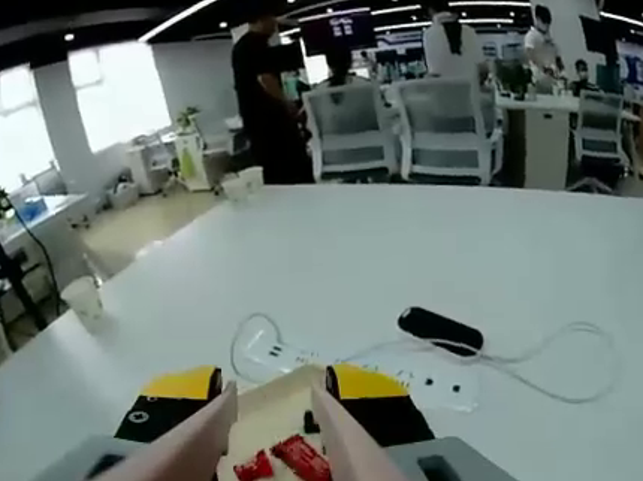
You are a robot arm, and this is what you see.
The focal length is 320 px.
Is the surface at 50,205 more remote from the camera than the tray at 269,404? yes
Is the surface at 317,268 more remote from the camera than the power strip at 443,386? yes
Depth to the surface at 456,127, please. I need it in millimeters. 1427 mm from the camera.
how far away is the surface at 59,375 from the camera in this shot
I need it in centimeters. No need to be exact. Close to 35 cm.
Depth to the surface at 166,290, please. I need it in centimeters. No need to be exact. Roughly 55 cm from the viewpoint.
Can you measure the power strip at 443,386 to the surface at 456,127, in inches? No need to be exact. Best guess: 57 in.
